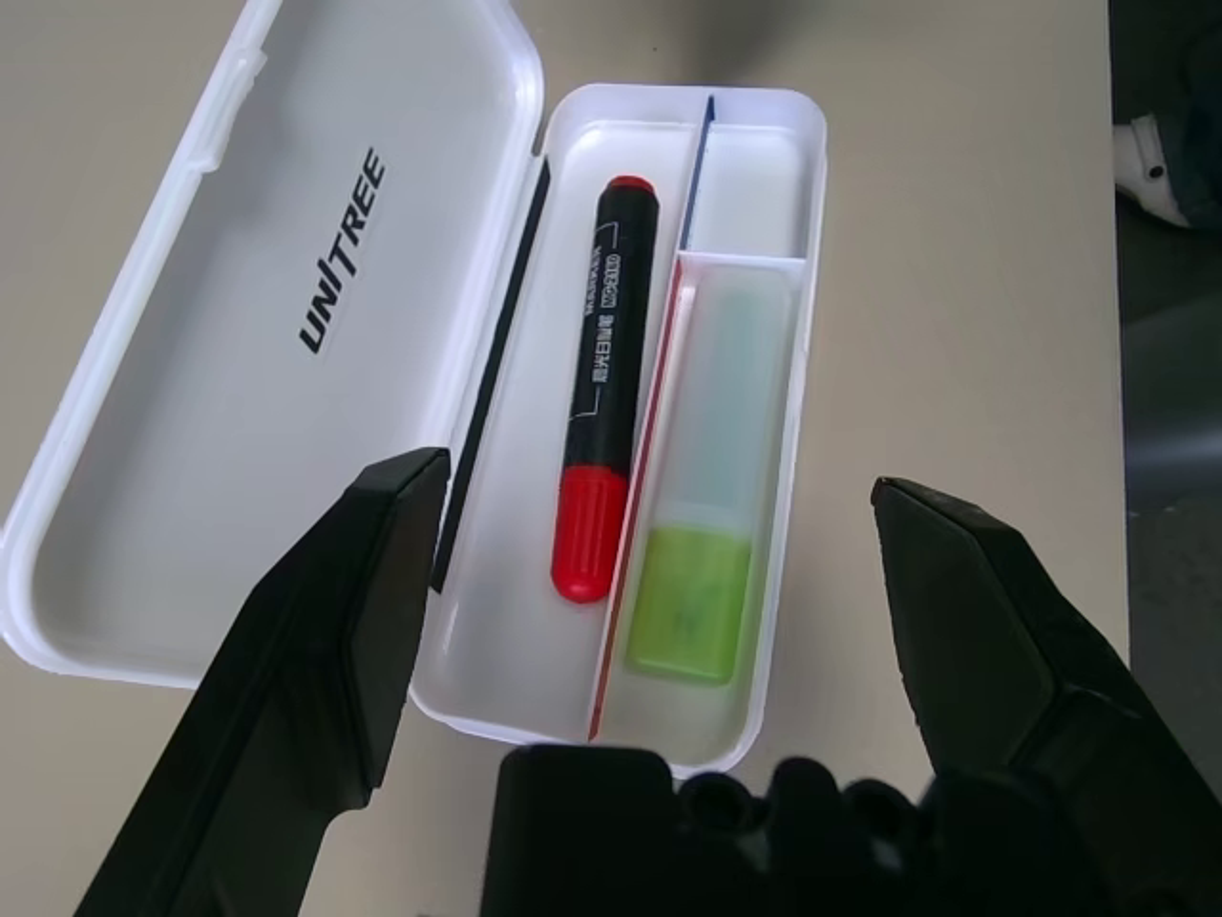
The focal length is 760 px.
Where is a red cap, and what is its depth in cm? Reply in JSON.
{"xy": [592, 507], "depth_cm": 19.4}
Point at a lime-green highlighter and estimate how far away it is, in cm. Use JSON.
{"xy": [707, 535], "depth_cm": 18.9}
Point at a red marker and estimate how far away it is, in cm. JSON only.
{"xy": [600, 415], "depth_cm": 20.1}
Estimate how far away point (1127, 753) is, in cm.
7.1
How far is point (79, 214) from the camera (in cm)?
27.9
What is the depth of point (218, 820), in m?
0.063
